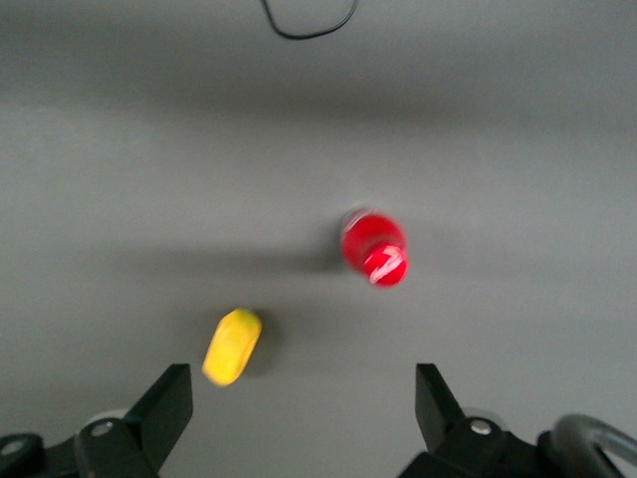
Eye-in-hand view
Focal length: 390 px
Where along the depth axis is the spot at pixel 494,134, counting from the camera? Tell me briefly.
Answer:
The depth is 15.5 inches.
If I drew a straight line from the spot at pixel 528,19 to the spot at pixel 114,379, how long would it be? Tell me briefly.
Answer:
Straight line: 23.0 inches.
Length of the straight line joining the spot at pixel 106,277 and the spot at pixel 125,260? Tell me briefly.
Answer:
approx 1.2 inches
How far would I have to move to get from the spot at pixel 364,98 to the spot at pixel 348,55 in a straight line? Tell me briefly.
Answer:
They're about 1.8 inches apart.
I'm checking: the spot at pixel 125,260 further than 30 inches from the camera? Return a boolean.
Answer:
False
How far is the spot at pixel 364,98 from me, looking through this camera? Tell me briefly.
Answer:
Approximately 15.3 inches.
